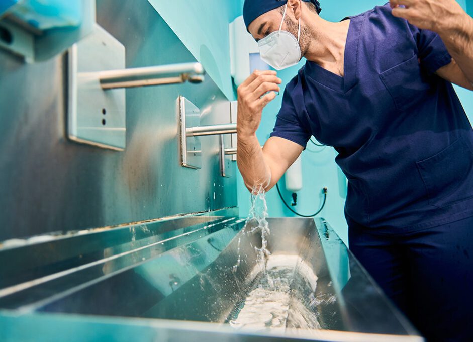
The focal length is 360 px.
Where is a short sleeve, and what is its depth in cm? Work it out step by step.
Location: (291, 116)
Edges: (291, 80), (292, 142)
Span in pixels = √((292 − 291)² + (142 − 80)²) = 62 px
Physical span ≈ 18.7 cm
Depth = focal length × physical span / span in pixels = 360 × 18.7 / 62 = 108.6 cm
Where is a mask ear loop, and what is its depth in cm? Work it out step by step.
Location: (283, 16)
Edges: (279, 30), (287, 2)
Span in pixels = √((287 − 279)² + (30 − 2)²) = 29 px
Physical span ≈ 7.8 cm
Depth = focal length × physical span / span in pixels = 360 × 7.8 / 29 = 96.8 cm
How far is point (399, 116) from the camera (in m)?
0.877
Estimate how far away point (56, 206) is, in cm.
55.1
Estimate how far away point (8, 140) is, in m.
0.490
